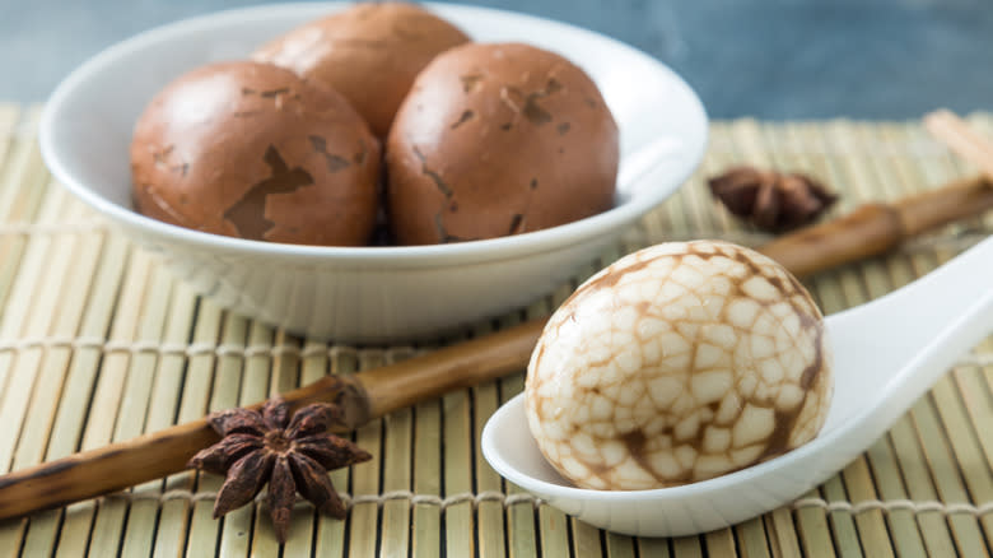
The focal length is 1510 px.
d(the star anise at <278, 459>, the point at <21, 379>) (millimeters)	61
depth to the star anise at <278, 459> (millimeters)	244
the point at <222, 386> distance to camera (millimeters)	277
